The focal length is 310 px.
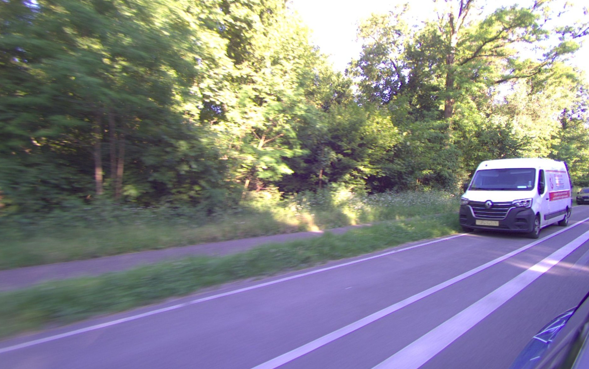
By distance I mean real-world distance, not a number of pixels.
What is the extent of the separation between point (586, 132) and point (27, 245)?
220 feet

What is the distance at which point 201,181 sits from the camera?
9.93m

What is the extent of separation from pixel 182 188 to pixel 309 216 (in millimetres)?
4573

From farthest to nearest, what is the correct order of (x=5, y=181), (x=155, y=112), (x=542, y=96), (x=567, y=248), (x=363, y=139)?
1. (x=542, y=96)
2. (x=363, y=139)
3. (x=155, y=112)
4. (x=5, y=181)
5. (x=567, y=248)

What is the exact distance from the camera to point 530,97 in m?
38.8

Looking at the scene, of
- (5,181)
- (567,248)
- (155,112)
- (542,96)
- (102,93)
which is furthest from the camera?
(542,96)

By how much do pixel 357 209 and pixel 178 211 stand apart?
7431mm

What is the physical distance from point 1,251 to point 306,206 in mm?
8864

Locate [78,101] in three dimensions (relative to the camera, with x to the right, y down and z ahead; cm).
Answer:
(-607, -225, 872)

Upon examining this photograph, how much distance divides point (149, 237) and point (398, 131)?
14.2 m

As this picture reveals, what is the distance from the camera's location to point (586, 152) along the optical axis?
49688 mm

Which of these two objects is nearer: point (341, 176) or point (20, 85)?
point (20, 85)

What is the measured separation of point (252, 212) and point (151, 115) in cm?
503

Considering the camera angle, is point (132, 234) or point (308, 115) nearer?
point (132, 234)

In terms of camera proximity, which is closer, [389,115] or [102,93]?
[102,93]

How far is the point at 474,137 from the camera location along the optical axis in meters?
25.4

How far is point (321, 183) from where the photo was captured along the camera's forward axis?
1590cm

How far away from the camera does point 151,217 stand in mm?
8886

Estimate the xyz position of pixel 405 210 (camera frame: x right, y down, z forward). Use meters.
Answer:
(5.42, 1.20, 15.35)

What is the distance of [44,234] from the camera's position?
7.25 m

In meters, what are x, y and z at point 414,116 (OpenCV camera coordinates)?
(8.60, -4.67, 22.51)

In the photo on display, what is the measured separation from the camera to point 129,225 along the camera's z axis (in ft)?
27.4

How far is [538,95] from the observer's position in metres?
38.2
